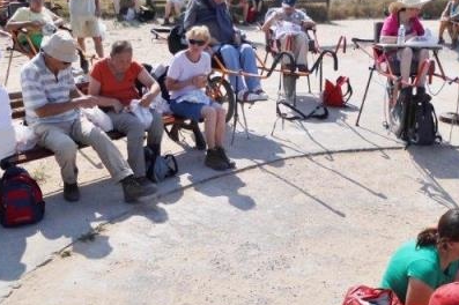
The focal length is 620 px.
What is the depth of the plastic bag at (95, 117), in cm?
523.0
